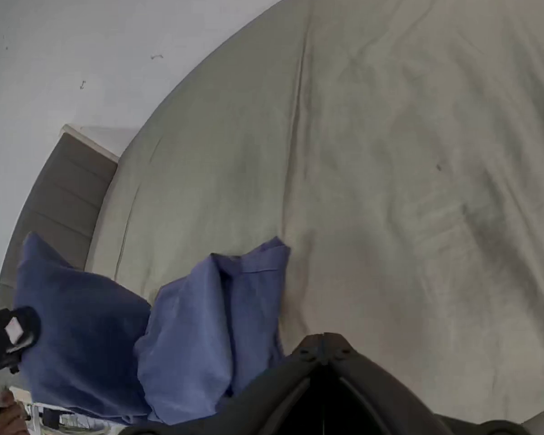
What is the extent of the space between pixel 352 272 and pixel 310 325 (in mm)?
49

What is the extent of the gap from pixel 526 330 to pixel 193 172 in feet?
1.461

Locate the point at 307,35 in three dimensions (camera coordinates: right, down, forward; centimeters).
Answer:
(5.1, -34.0, 40.2)

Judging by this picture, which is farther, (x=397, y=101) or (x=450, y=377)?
(x=397, y=101)

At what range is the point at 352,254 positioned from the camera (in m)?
0.174

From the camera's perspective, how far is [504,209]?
114mm

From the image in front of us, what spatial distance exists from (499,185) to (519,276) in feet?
0.205

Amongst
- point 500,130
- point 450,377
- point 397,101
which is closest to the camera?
point 450,377

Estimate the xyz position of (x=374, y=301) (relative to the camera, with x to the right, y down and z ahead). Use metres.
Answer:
(0.064, 0.054, 0.150)

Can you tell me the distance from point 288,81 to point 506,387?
0.417 m

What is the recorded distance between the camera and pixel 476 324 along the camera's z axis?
0.104 m

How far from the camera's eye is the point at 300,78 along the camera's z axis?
0.330 meters

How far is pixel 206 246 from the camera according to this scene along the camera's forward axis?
29.8 centimetres

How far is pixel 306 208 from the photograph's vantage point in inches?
8.69

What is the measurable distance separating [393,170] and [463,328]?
0.409 ft

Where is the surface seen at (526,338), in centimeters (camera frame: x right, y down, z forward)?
(13.4, 6.6, 8.0)

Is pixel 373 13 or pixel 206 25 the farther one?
pixel 206 25

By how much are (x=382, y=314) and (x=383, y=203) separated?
8.0 centimetres

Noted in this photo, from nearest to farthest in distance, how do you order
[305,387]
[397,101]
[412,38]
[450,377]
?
[305,387] → [450,377] → [397,101] → [412,38]

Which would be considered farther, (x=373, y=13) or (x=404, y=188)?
(x=373, y=13)

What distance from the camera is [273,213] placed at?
0.246 metres

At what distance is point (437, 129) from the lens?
168 mm

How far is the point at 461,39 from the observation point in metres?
0.186
